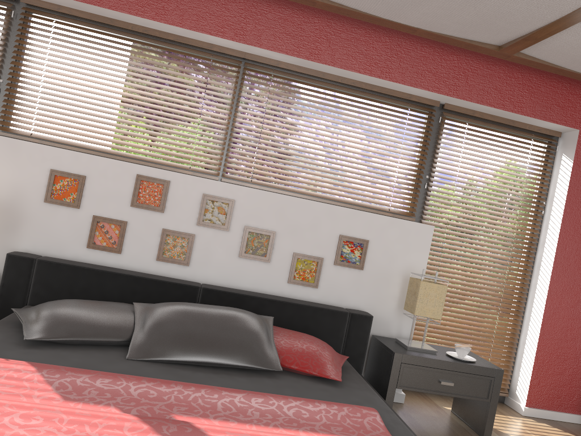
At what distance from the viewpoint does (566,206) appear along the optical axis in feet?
12.0

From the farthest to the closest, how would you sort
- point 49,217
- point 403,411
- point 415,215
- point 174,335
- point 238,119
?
point 415,215 > point 238,119 > point 403,411 > point 49,217 > point 174,335

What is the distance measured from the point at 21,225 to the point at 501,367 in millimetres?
3447

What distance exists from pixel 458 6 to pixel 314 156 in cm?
135

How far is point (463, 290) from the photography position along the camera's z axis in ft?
12.2

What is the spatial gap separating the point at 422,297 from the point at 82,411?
210 cm

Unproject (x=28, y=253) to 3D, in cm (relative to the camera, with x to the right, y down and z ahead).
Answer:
(-148, 20, 285)

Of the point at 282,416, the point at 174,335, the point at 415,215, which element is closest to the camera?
the point at 282,416

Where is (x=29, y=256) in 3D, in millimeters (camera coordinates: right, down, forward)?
(-1451, 213, 2801)

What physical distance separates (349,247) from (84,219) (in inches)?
64.8

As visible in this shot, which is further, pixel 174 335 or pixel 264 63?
pixel 264 63

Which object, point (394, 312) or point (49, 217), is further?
point (394, 312)

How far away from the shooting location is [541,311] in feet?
12.0

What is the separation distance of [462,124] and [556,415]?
2231 mm

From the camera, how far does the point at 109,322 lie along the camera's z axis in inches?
93.1

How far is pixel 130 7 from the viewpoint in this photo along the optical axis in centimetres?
311

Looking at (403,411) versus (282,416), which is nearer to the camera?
(282,416)

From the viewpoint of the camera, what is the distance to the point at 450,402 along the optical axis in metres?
3.59

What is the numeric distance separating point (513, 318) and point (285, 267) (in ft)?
6.09

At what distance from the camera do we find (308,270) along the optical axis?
3.24 meters

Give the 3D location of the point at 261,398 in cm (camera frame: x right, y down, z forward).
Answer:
(-11, 70, 194)

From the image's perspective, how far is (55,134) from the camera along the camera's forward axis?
3.22 m

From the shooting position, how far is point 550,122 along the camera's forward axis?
142 inches
